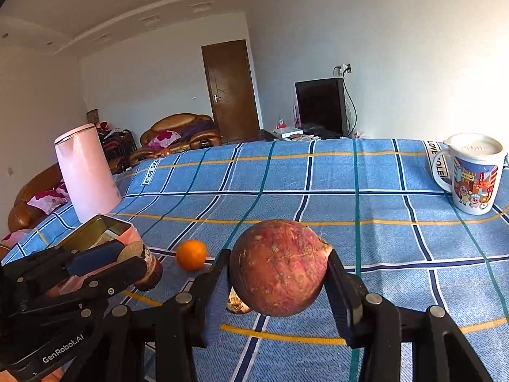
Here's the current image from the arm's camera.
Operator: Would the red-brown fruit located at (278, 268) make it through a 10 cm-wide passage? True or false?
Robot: true
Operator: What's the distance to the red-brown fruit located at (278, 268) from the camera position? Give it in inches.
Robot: 3.6
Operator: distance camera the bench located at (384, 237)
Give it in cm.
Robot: 23.1
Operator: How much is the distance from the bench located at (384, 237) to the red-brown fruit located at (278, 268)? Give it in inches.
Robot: 7.3
